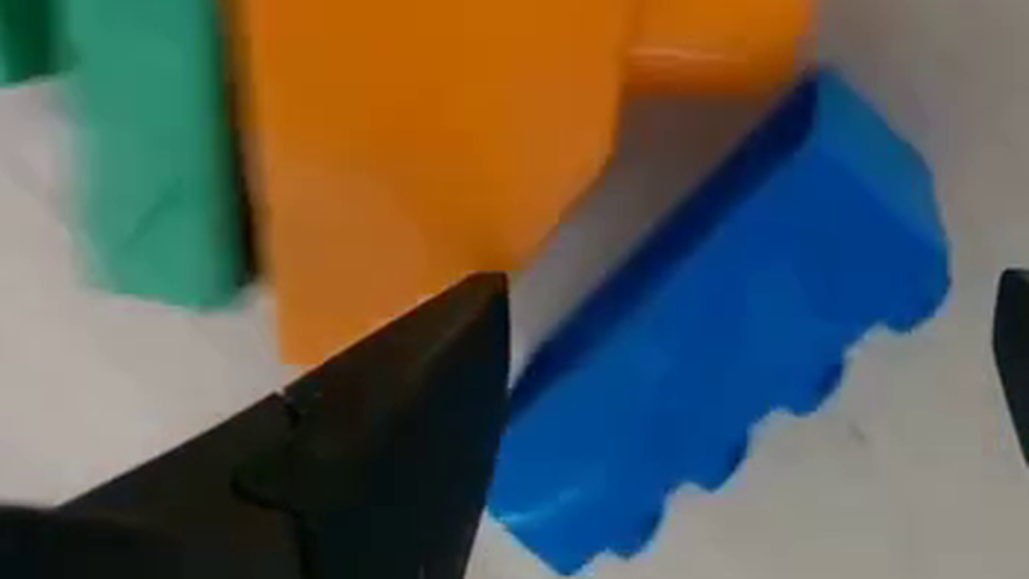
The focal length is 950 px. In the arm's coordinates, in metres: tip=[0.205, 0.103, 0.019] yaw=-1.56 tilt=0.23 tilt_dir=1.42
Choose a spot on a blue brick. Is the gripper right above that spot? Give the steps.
Blue brick: pixel (724, 318)
Spot straight below the gripper: (752, 287)
Gap right in the picture: about -0.003 m
Gap up in the picture: about -0.005 m
Picture right, in the arm's axes = (cos(yaw), sin(yaw)) = (cos(-1.56), sin(-1.56)) = (0.011, -1.000)
Picture up, in the arm's axes = (-sin(yaw), cos(yaw)) = (1.000, 0.011)
Move = gap right * picture right + gap up * picture up = -0.003 * (0.011, -1.000) + (-0.005) * (1.000, 0.011) = (-0.005, 0.003) m
Target = tip + move = (0.205, 0.103) + (-0.005, 0.003) = (0.200, 0.106) m
Distance to move = sqrt((-0.005)^2 + 0.003^2) = 0.006 m
Lined up (within 0.02 m)? 0.006 < 0.02, so yes
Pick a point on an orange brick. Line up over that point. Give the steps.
Orange brick: pixel (433, 39)
Spot straight below the gripper: (752, 287)
Gap right in the picture: about -0.034 m
Gap up in the picture: about 0.030 m
Picture right, in the arm's axes = (cos(yaw), sin(yaw)) = (cos(-1.56), sin(-1.56)) = (0.011, -1.000)
Picture up, in the arm's axes = (-sin(yaw), cos(yaw)) = (1.000, 0.011)
Move = gap right * picture right + gap up * picture up = -0.034 * (0.011, -1.000) + 0.030 * (1.000, 0.011) = (0.030, 0.034) m
Target = tip + move = (0.205, 0.103) + (0.030, 0.034) = (0.235, 0.137) m
Distance to move = sqrt(0.030^2 + 0.034^2) = 0.045 m
Lined up to begin with (within 0.02 m)? 0.045 >= 0.02, so no
